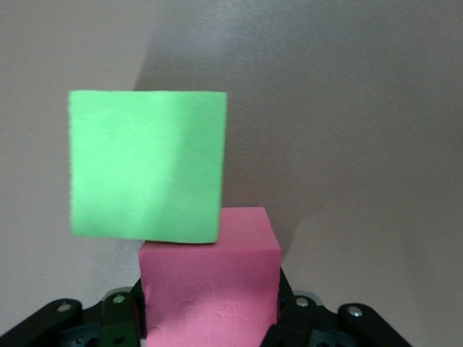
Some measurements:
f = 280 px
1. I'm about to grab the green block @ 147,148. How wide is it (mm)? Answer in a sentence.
A gripper closing on the green block @ 147,148 needs an opening of about 60 mm.
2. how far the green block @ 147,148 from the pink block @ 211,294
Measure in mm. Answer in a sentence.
Measured in 3D, the distance from the green block @ 147,148 to the pink block @ 211,294 is 67 mm.
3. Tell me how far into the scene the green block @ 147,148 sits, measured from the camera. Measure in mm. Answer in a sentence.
Along the camera's viewing axis, the green block @ 147,148 is 109 mm out.
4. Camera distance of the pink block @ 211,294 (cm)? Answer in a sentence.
The estimated depth of the pink block @ 211,294 from the camera is 12.0 cm.
